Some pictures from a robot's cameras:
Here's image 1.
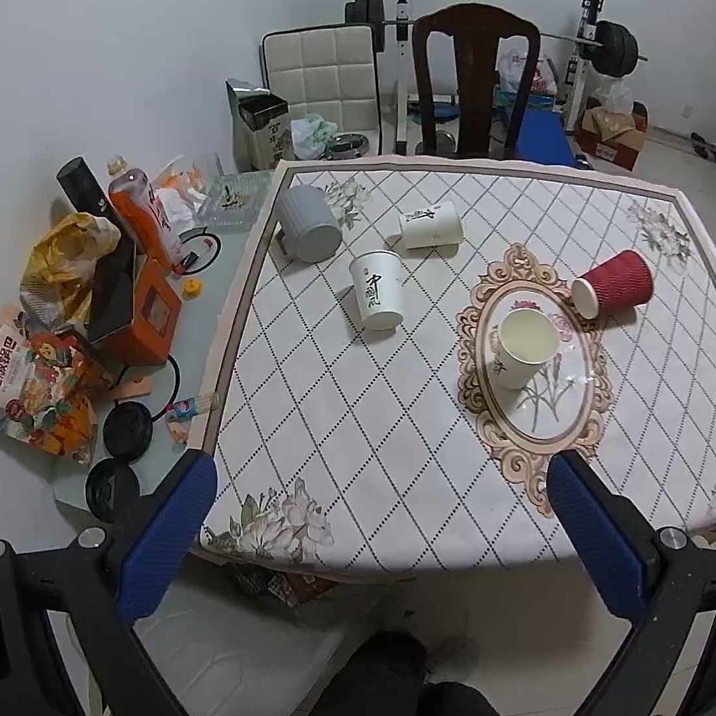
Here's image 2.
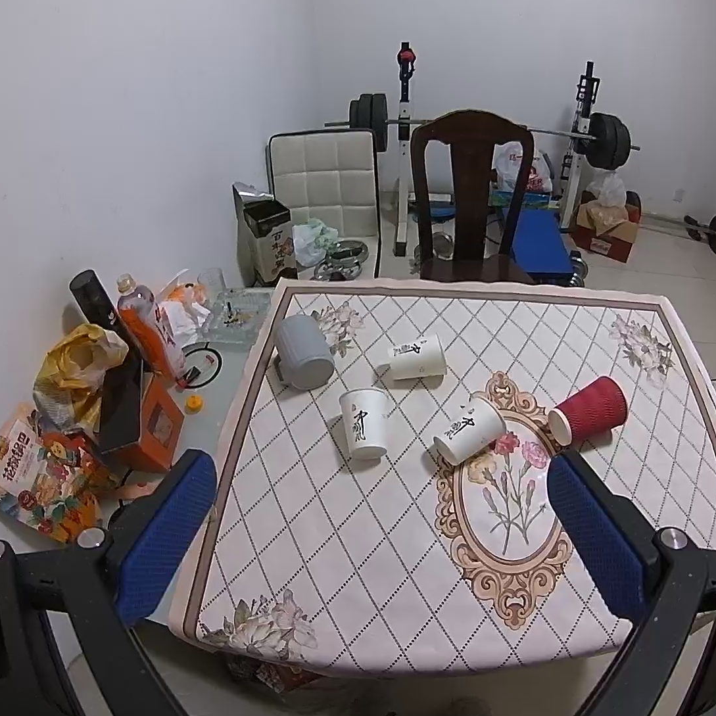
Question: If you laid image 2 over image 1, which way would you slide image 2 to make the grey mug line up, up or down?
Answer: up

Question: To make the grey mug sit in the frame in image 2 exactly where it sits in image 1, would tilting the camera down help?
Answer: yes

